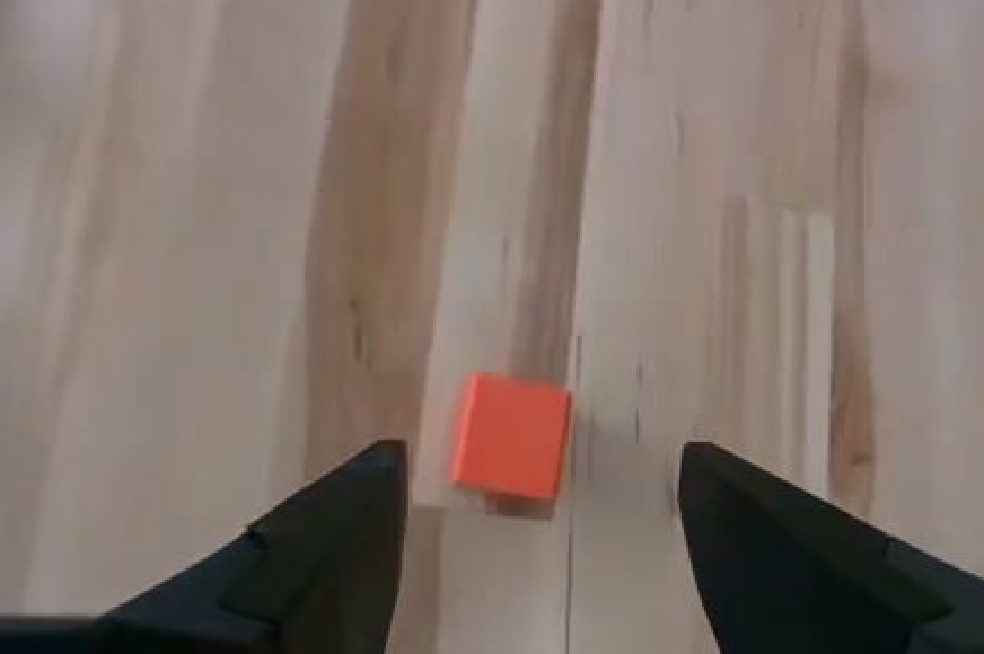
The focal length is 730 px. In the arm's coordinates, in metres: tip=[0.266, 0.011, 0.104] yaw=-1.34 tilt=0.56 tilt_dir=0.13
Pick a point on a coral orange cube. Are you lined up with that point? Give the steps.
Coral orange cube: pixel (508, 434)
Where the gripper would land: (508, 491)
Gap right in the image ≈ 0.001 m
Gap up in the image ≈ 0.015 m
Image right, in the arm's axes = (cos(yaw), sin(yaw)) = (cos(-1.34), sin(-1.34)) = (0.229, -0.973)
Image up, in the arm's axes = (-sin(yaw), cos(yaw)) = (0.973, 0.229)
Move = gap right * image right + gap up * image up = 0.001 * (0.229, -0.973) + 0.015 * (0.973, 0.229) = (0.015, 0.002) m
Target = tip + move = (0.266, 0.011) + (0.015, 0.002) = (0.281, 0.013) m
Distance to move = sqrt(0.015^2 + 0.002^2) = 0.015 m
Lined up (within 0.02 m)? 0.015 < 0.02, so yes
